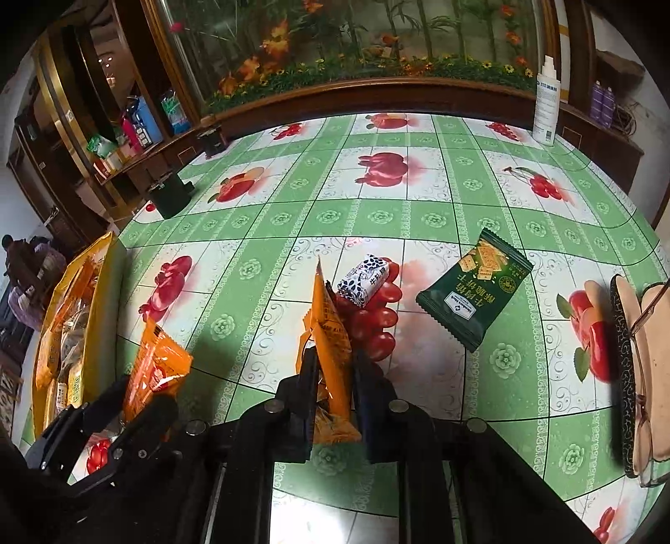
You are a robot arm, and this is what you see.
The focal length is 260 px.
As the camera sees it, on which side, left or right, is the blue-and-white candy at (367, 278) free to be touched without a sideways swipe also catching the green cracker pack at (475, 289)?
left
Which side edge, right or left, would the green cracker pack at (475, 289) leave the frame through if it took the shortest horizontal path out?
right
Would recording the width of the green cracker pack at (475, 289) in place of the width of the blue-and-white candy at (367, 278) overestimate or underestimate the true width of the blue-and-white candy at (367, 278)?
overestimate
Should I tell someone to clear more table space for the blue-and-white candy at (367, 278) than for the green cracker pack at (475, 289)?
no
